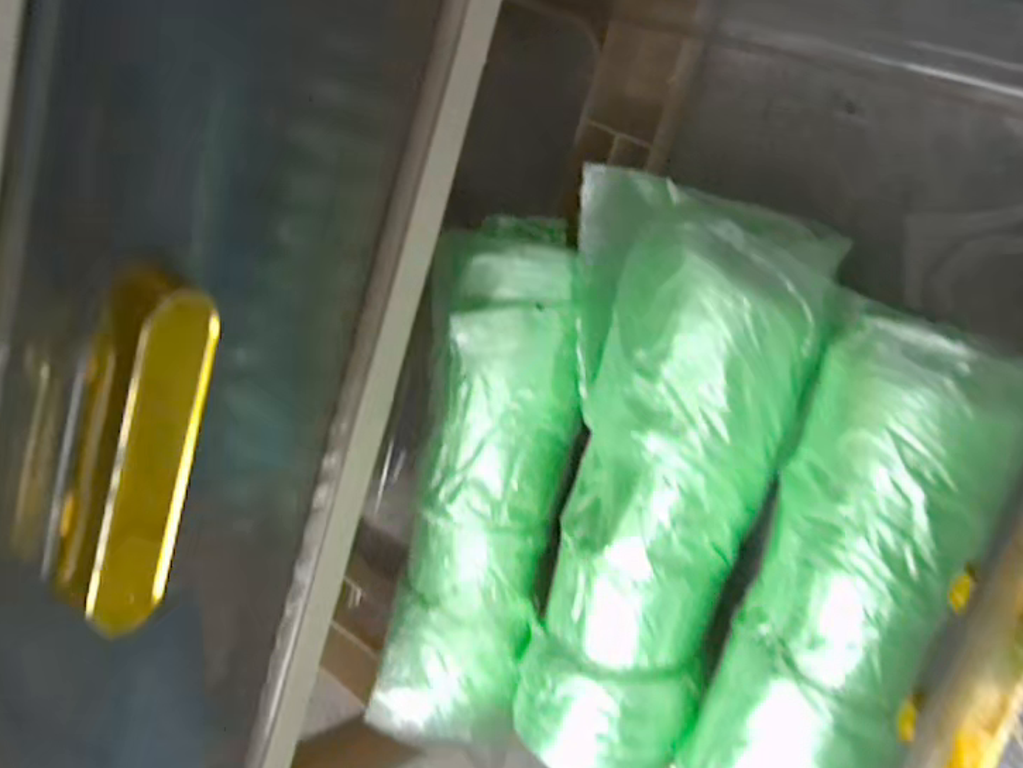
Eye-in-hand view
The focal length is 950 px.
In real life, the gold handle at (161, 325) is about 1.9 inches long.
